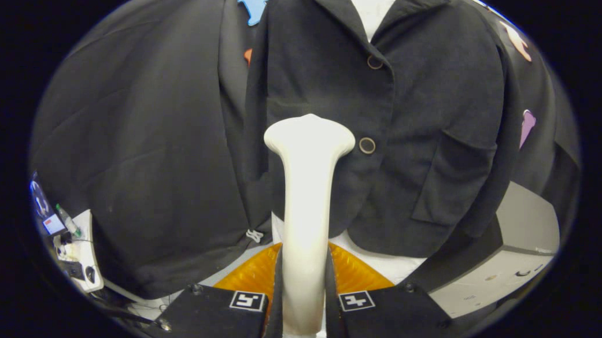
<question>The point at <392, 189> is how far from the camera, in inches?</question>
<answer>Maybe 8.9 inches.</answer>
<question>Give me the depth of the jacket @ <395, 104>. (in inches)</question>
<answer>About 7.4 inches from the camera.</answer>
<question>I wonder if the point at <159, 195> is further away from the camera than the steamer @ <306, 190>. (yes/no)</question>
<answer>Yes</answer>
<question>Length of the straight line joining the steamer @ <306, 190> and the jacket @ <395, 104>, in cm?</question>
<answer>Around 16.0 centimeters, point to point.</answer>
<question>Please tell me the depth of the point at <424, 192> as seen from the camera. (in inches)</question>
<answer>It's roughly 8.1 inches from the lens.</answer>
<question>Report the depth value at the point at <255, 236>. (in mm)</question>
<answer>Maybe 1335 millimeters.</answer>
